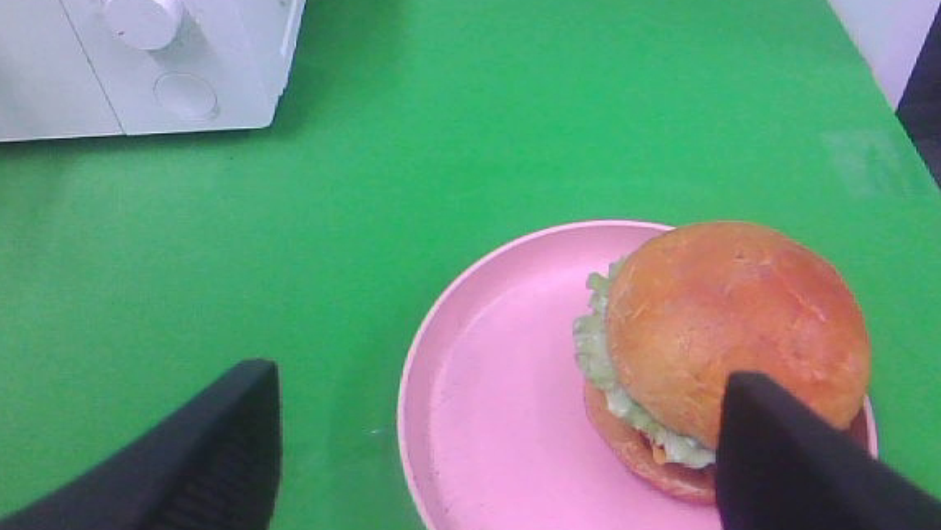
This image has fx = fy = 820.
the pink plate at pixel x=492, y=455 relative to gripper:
Left 0.1 inches, down 6.7 inches, forward 8.4 inches.
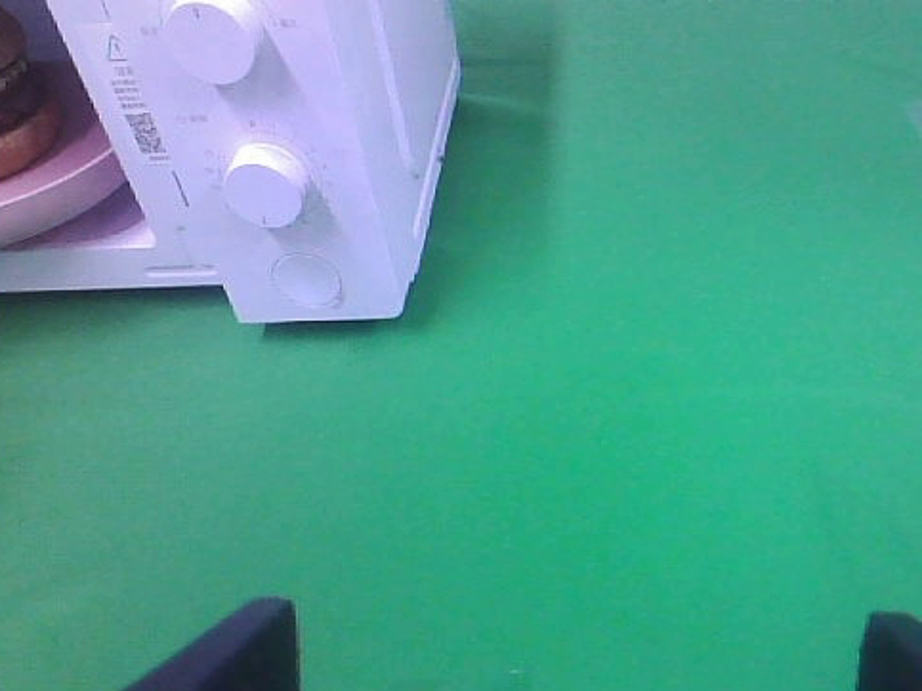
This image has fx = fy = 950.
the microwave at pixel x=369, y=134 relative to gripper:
Left 3.8 inches, up 1.5 inches, forward 14.8 inches.
